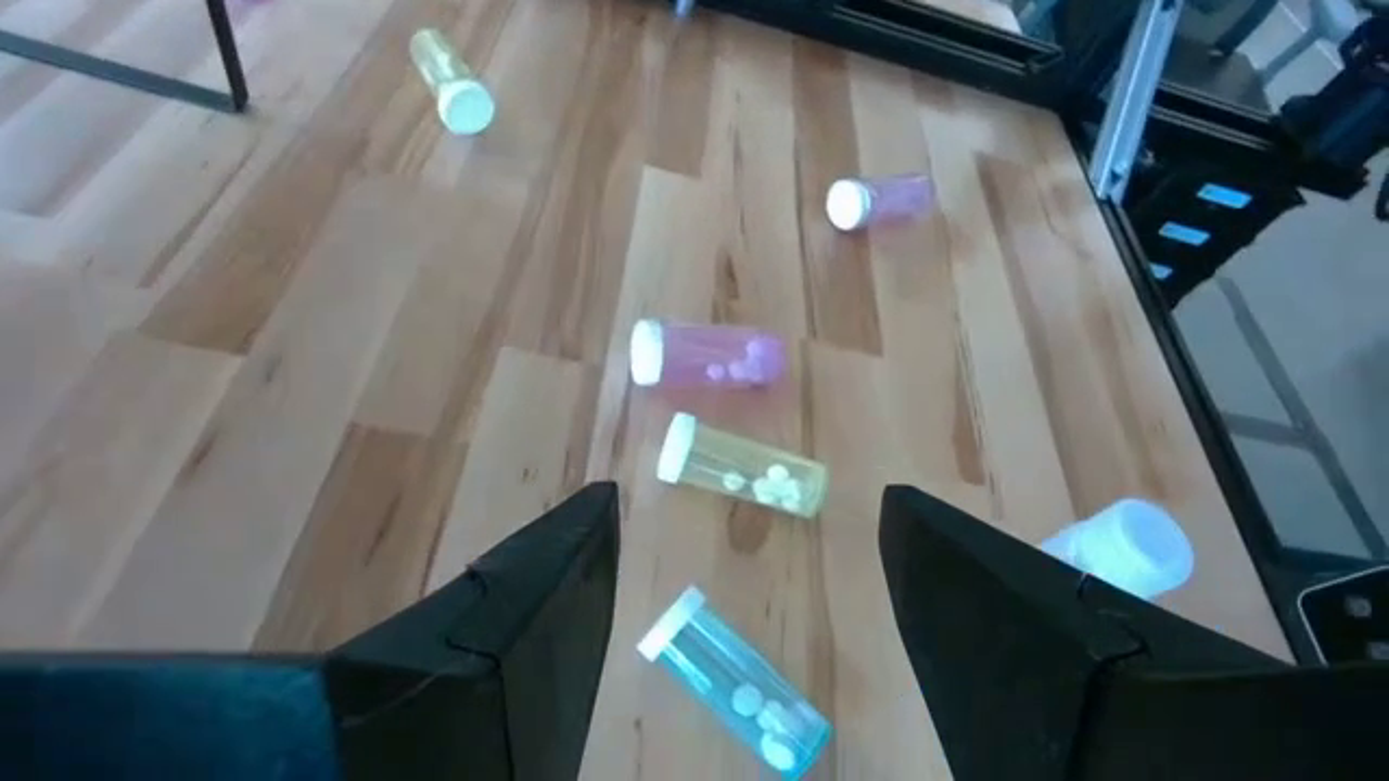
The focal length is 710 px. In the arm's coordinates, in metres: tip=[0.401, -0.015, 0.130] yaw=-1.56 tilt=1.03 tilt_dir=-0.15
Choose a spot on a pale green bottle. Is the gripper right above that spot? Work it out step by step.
Pale green bottle: pixel (743, 467)
Spot straight below the gripper: (623, 728)
Error right in the image ≈ 0.038 m
Error up in the image ≈ 0.092 m
Image right, in the arm's axes = (cos(yaw), sin(yaw)) = (cos(-1.56), sin(-1.56)) = (0.011, -1.000)
Image up, in the arm's axes = (-sin(yaw), cos(yaw)) = (1.000, 0.011)
Move = error right * image right + error up * image up = 0.038 * (0.011, -1.000) + 0.092 * (1.000, 0.011) = (0.092, -0.037) m
Goal = tip + move = (0.401, -0.015) + (0.092, -0.037) = (0.493, -0.052) m
Length of the move = sqrt(0.092^2 + (-0.037)^2) = 0.099 m
Lined up (within 0.02 m)? 0.099 >= 0.02, so no
